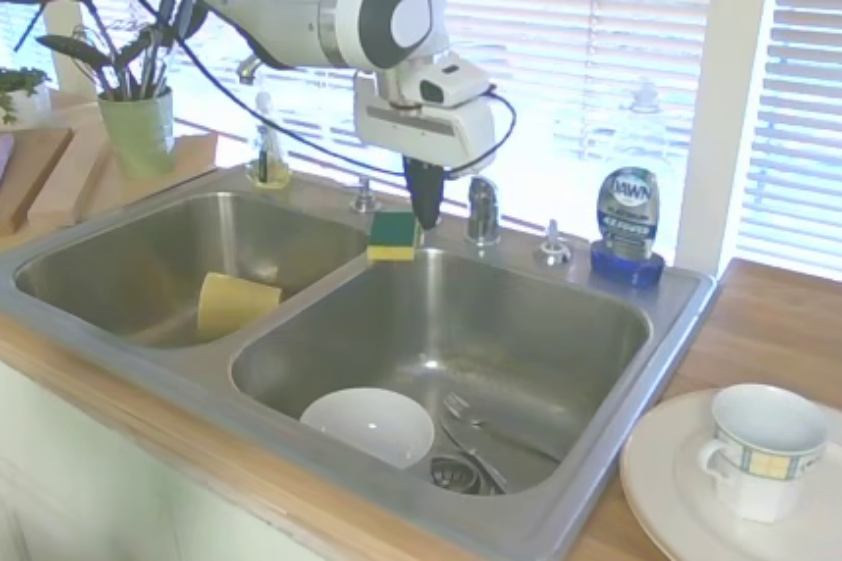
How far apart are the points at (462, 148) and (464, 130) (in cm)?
2.5
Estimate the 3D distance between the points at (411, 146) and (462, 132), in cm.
9.5
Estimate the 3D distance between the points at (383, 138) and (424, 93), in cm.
12.2
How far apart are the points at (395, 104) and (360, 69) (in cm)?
11.9
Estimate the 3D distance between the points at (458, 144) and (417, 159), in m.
0.085
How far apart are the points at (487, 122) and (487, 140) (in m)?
0.019
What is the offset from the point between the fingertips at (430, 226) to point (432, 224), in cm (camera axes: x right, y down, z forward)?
0.2, -0.2, -1.0
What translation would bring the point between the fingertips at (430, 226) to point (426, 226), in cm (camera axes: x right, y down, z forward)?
-0.5, 0.0, -1.3
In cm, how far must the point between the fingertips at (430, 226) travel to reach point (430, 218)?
2.0
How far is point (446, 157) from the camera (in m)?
0.839
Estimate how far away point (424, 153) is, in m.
0.864
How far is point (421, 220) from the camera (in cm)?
93.2
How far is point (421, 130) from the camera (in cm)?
85.3
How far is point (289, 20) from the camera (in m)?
0.736
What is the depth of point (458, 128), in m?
0.797
